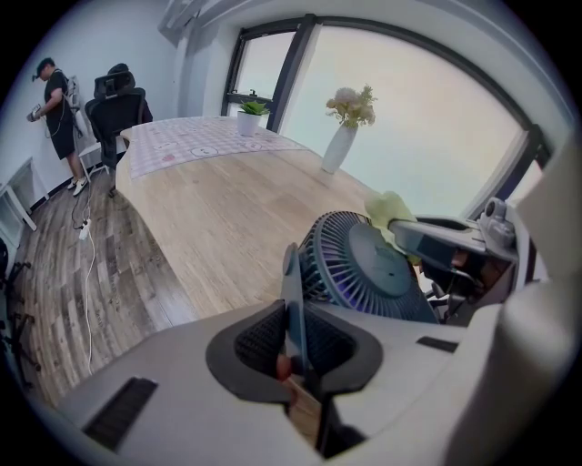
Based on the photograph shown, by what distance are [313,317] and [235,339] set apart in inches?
2.05

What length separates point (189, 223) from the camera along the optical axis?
0.17 m

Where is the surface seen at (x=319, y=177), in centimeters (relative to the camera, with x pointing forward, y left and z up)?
(42.5, -9.2, 18.1)

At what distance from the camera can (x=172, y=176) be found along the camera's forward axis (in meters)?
0.23

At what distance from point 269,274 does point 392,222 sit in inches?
6.27

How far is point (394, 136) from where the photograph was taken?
63.7cm

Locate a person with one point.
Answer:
[57, 108]

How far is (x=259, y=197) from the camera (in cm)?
26.1

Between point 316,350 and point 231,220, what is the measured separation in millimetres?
196

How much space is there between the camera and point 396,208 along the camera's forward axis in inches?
5.16

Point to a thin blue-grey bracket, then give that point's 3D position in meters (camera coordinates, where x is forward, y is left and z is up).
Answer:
(293, 287), at (0.109, -0.002, -0.044)

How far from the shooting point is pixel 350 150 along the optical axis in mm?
856

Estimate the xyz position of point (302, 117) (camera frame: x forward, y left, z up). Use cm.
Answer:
(95.3, -9.3, 97.0)

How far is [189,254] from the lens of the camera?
0.15m

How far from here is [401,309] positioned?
0.336 feet

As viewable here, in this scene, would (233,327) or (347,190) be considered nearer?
(233,327)

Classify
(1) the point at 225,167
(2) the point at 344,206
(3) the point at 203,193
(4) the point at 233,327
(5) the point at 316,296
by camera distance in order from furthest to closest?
(2) the point at 344,206 → (1) the point at 225,167 → (3) the point at 203,193 → (5) the point at 316,296 → (4) the point at 233,327

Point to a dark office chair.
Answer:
(119, 108)

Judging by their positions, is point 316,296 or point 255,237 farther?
point 255,237

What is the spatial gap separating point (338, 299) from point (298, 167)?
0.42m
